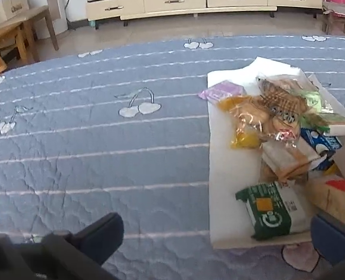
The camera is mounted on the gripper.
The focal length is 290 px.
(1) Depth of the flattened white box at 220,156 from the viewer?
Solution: 35.7 centimeters
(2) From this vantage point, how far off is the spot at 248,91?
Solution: 44.6 centimeters
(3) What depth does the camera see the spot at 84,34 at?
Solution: 266.8 centimeters
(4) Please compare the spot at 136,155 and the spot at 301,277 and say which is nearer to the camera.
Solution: The spot at 301,277
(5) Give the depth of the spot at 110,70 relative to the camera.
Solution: 61.1 centimeters
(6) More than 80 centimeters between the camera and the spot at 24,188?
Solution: No
